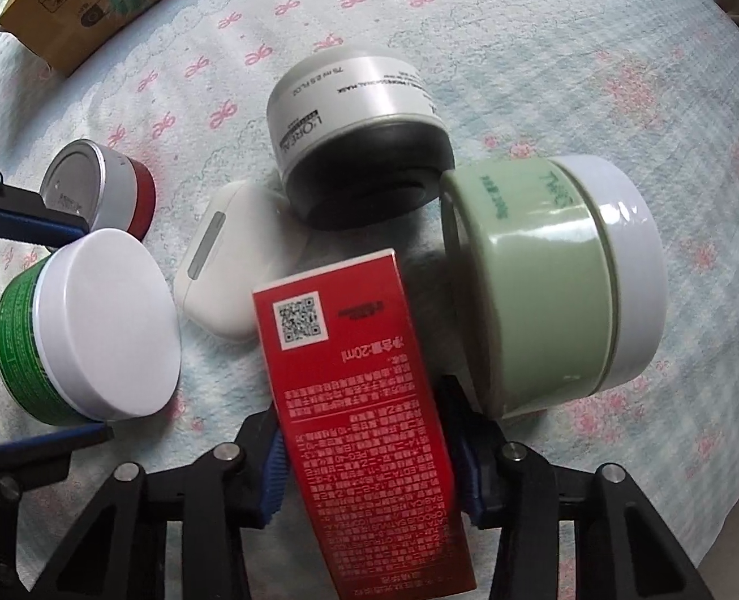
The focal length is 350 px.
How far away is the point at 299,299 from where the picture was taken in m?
0.09

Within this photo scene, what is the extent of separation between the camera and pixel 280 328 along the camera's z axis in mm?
90

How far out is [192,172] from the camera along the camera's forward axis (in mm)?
135

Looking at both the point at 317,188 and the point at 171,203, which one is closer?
the point at 317,188

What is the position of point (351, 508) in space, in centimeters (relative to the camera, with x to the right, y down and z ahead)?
(-0.5, 5.5, 7.9)

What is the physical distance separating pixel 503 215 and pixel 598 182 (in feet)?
0.09

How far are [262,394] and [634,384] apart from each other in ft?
0.48

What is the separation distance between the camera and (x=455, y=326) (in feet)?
0.39

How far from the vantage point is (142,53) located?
147mm

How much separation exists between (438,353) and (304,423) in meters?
0.06

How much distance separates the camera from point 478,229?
6.4 cm

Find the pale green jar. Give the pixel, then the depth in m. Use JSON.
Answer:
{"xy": [553, 284], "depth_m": 0.059}

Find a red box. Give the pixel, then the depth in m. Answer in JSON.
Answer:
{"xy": [361, 420], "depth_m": 0.083}

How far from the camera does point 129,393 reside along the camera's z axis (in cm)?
9.2

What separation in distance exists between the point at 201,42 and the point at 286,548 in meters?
0.26

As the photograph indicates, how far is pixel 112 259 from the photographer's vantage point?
94 mm

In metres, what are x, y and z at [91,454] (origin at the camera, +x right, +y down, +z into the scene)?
(-0.141, 0.079, 0.121)

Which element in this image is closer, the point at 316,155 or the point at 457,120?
the point at 316,155

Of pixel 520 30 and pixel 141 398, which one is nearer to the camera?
pixel 141 398
